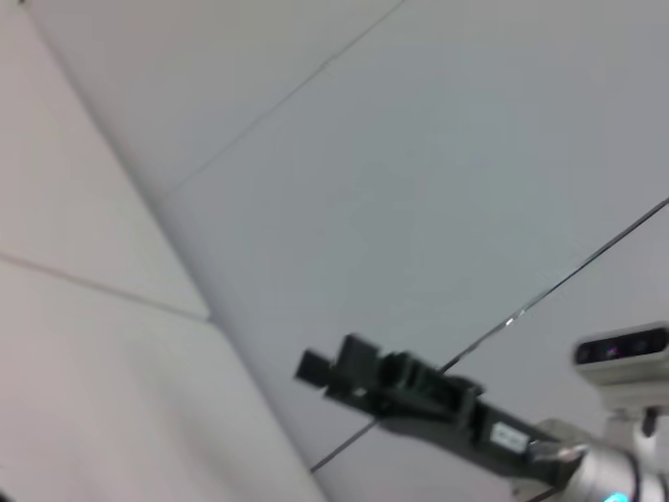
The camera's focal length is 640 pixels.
viewer distance to pixel (27, 315): 41.3 cm
proximity winner pixel (440, 49) vs pixel (82, 222): Pixel (82, 222)
pixel (289, 46) range from camera: 82.0 cm
pixel (473, 286) distance to camera: 70.5 cm
greater camera distance (pixel (502, 190), pixel (68, 29)): Pixel (68, 29)
measured distance pixel (289, 46) to pixel (82, 222): 37.3 cm
